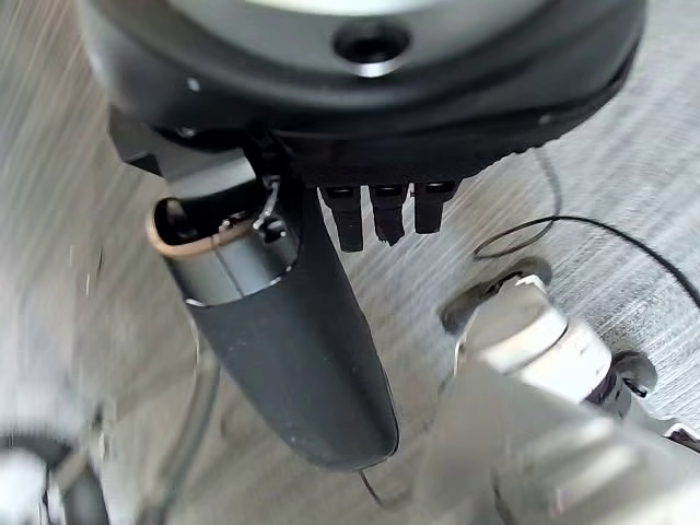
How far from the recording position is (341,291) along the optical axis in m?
0.082

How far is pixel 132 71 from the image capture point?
0.150ft

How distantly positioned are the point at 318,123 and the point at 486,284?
0.559 metres

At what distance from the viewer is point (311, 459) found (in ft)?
0.329

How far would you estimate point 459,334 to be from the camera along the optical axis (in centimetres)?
57.6

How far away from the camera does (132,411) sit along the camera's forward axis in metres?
0.870

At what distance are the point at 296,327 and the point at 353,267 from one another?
55.9 cm

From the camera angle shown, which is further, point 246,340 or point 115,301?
point 115,301

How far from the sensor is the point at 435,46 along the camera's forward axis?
4.3cm

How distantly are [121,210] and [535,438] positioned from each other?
93.4cm

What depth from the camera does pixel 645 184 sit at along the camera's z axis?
0.476m

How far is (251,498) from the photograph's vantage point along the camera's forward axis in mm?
777

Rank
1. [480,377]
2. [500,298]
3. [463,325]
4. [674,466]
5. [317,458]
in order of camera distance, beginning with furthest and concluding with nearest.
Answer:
[463,325] > [500,298] > [480,377] > [674,466] > [317,458]

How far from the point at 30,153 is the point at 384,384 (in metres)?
1.236

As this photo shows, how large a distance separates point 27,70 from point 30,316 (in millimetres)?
679

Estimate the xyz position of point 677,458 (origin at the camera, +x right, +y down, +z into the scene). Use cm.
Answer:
(14.7, 8.3, 14.6)

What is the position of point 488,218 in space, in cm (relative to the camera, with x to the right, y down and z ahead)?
(22.8, -9.0, 54.3)

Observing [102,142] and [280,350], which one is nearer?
[280,350]

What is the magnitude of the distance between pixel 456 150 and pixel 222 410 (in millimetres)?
848

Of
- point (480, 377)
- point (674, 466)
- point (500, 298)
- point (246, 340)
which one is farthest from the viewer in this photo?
point (500, 298)

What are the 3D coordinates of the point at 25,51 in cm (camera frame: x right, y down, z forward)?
(-86.5, -59.3, 87.3)

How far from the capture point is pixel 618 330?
1.692 feet

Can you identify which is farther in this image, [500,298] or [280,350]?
[500,298]
